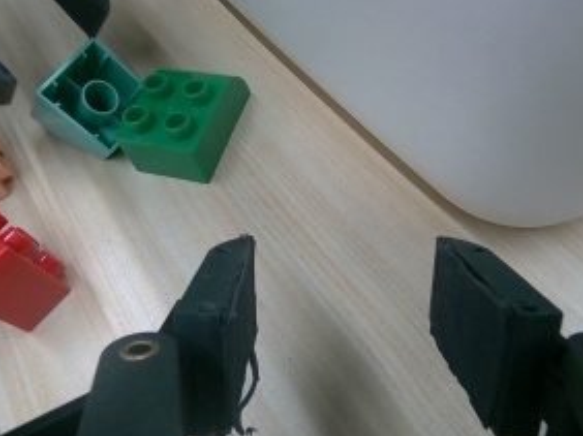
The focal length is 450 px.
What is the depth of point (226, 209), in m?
0.161
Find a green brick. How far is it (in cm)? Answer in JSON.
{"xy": [182, 114], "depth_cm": 15.4}
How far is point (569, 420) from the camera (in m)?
0.065
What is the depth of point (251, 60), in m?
0.196
